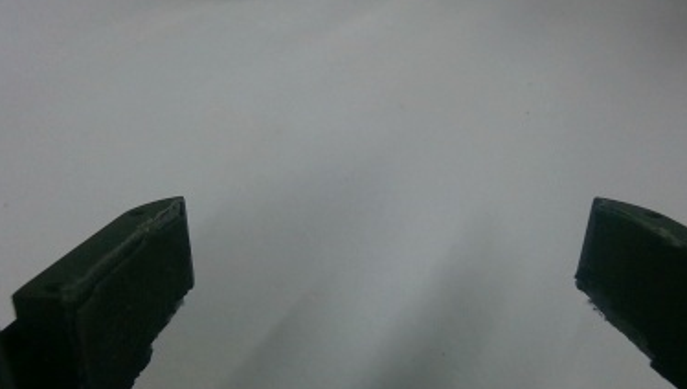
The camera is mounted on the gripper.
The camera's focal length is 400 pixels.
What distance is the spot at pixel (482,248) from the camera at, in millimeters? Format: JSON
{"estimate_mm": 145}
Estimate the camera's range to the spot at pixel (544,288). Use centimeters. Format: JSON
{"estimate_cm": 13.8}
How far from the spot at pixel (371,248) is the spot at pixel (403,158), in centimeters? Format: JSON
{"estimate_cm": 4.5}
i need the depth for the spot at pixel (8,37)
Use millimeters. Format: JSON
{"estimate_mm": 200}
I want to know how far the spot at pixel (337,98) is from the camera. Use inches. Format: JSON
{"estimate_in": 7.4}
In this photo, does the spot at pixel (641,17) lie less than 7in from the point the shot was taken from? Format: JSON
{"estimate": false}
